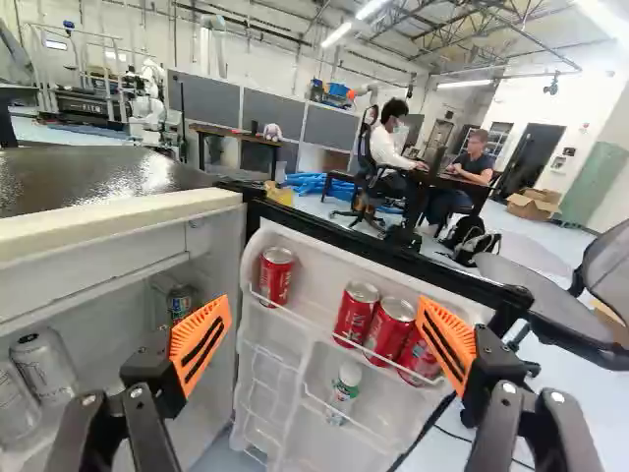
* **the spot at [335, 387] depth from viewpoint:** 437 mm
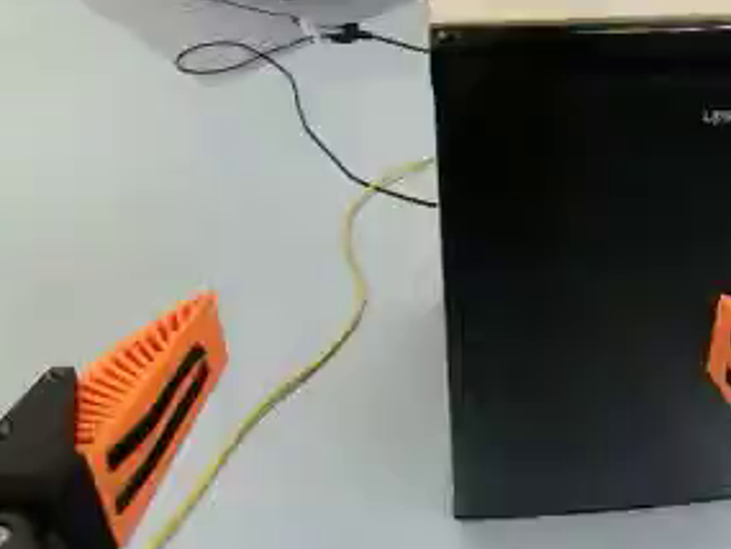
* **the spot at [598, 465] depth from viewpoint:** 832 mm
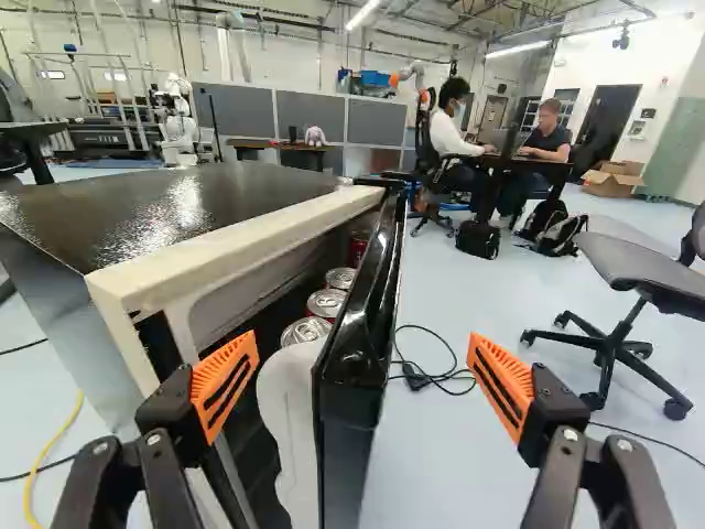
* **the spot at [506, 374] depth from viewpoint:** 132 mm
